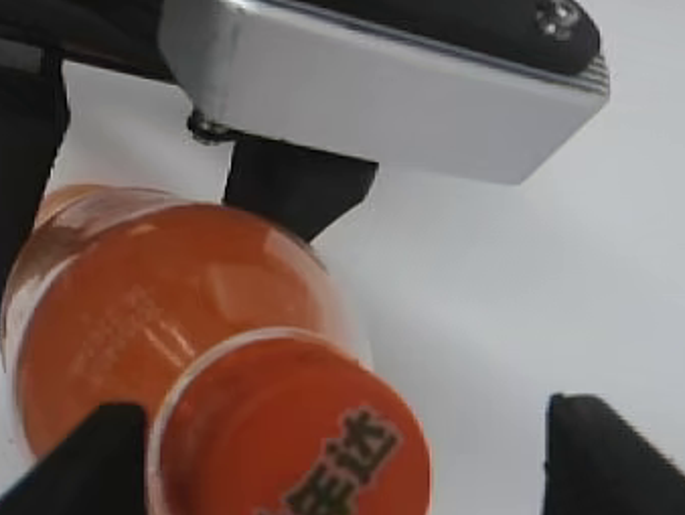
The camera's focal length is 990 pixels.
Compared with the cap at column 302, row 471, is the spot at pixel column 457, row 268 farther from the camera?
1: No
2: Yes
2
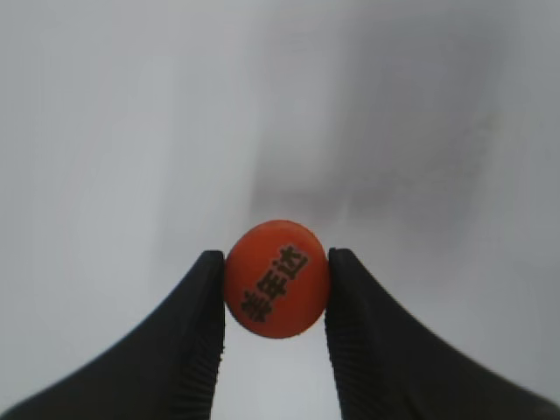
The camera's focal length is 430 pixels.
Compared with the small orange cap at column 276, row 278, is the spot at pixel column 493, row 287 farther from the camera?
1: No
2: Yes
2
